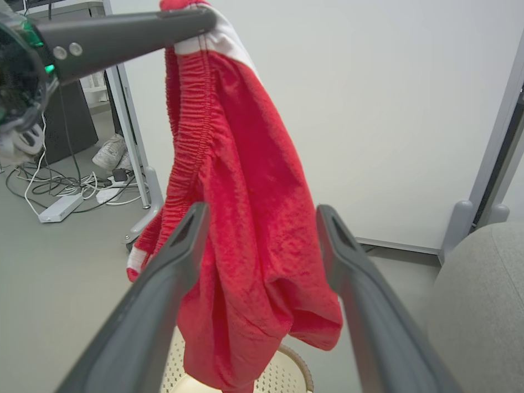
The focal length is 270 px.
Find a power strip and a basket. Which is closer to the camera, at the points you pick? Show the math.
Power strip: at (58, 208), depth: about 114.6 cm
Basket: at (288, 377), depth: about 44.6 cm
Depths: 44.6 < 114.6
Closer to the camera: basket
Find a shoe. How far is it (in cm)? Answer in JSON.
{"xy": [108, 152], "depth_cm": 140.5}
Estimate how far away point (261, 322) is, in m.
0.17
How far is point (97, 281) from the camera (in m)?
0.80
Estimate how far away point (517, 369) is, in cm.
25.0
